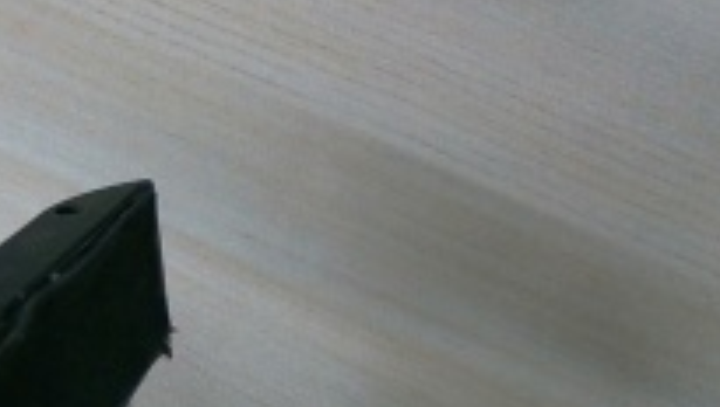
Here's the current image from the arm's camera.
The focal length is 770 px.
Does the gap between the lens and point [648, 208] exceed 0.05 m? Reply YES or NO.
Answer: YES
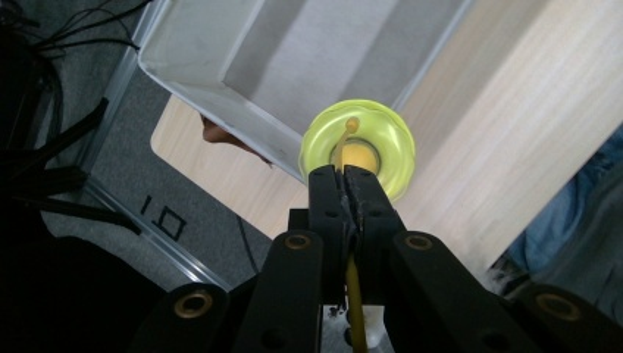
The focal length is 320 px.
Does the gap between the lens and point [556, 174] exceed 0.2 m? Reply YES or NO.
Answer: YES
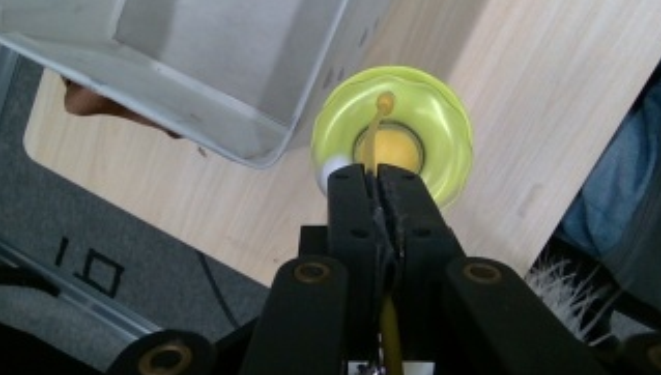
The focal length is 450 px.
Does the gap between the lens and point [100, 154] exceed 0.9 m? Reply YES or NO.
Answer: NO
